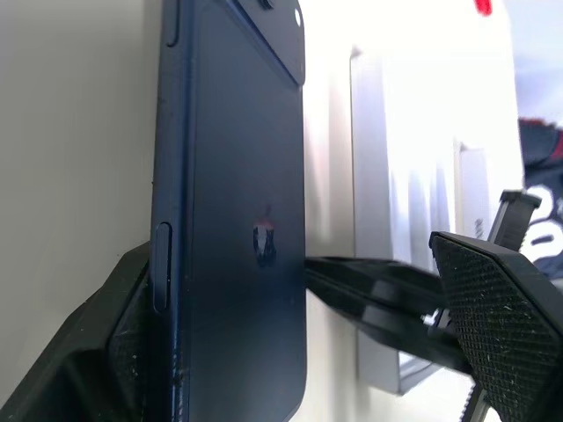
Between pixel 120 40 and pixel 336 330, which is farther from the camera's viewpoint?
pixel 336 330

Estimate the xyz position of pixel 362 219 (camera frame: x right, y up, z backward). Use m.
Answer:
(0.045, -0.004, -0.191)

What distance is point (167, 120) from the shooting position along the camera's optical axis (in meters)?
0.075

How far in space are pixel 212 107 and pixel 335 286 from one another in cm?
8.2

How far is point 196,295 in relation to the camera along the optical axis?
0.075m

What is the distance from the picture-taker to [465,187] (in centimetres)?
34.2

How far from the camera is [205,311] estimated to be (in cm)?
7.7

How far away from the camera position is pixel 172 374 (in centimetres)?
6.9

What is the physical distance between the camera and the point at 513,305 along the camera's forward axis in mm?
66

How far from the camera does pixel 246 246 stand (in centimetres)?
10.1

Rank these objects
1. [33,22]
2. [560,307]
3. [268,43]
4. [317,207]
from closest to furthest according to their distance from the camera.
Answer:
[560,307], [33,22], [268,43], [317,207]

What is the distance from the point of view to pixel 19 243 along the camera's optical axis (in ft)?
0.247

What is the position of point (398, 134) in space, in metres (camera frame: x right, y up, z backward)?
(0.071, 0.048, -0.211)

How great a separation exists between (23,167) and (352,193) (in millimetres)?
150

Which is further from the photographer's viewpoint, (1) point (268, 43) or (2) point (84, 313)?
(1) point (268, 43)

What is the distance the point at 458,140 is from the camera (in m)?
0.350

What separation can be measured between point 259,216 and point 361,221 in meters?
0.094

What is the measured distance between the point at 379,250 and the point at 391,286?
2.34 inches

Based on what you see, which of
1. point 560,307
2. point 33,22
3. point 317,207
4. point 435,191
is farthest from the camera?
point 435,191

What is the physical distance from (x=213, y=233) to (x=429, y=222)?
0.672ft

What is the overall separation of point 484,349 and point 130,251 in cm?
8.3

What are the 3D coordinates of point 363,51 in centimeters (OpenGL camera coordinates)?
(5.1, 10.1, -21.5)

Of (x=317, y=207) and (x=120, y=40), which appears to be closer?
(x=120, y=40)
